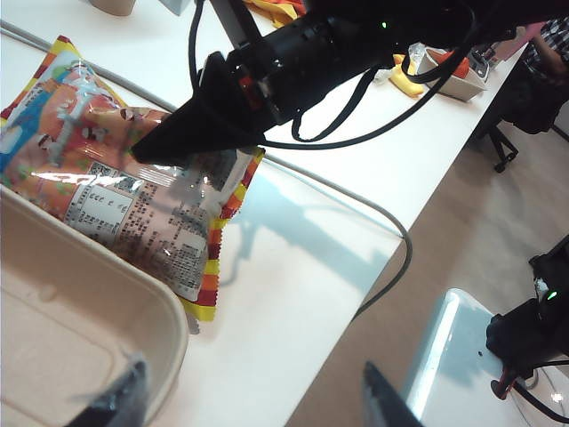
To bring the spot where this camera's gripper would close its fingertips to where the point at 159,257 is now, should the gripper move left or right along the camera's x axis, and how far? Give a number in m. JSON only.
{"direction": "left", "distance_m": 0.074}

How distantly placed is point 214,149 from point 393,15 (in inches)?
5.75

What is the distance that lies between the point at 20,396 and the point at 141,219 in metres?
0.115

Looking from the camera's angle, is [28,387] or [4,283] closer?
[28,387]

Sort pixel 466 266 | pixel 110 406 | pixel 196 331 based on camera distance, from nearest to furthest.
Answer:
pixel 110 406
pixel 196 331
pixel 466 266

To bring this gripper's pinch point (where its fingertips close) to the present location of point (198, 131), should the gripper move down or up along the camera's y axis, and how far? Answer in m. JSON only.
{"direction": "up", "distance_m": 0.092}

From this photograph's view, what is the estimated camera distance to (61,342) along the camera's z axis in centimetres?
24.5

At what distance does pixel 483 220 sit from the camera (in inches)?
90.71

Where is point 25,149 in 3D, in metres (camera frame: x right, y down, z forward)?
(-0.168, -0.041, 0.255)

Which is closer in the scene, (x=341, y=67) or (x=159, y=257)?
(x=159, y=257)

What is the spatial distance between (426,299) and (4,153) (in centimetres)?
161.5

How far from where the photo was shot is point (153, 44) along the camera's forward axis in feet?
1.631

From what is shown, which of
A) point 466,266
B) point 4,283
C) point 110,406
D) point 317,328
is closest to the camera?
point 110,406

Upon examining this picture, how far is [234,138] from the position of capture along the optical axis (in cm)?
26.2

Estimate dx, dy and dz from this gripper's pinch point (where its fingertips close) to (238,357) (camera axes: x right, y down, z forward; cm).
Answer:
(-3.0, 6.7, 20.1)

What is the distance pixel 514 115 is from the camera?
2.732m

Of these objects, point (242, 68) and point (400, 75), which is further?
point (400, 75)

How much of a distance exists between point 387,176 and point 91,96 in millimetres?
397

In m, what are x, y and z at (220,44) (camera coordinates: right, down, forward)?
(-0.102, -0.241, 0.575)

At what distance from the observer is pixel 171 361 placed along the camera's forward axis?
22.8 centimetres

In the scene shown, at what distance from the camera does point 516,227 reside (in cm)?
244.2

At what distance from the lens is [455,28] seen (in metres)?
0.260

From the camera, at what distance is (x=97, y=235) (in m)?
0.252

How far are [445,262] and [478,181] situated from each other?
3.229ft

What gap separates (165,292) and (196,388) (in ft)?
0.243

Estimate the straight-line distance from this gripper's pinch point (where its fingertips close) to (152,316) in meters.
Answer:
0.174

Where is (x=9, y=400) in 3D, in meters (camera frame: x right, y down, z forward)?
(-0.152, 0.100, 0.216)
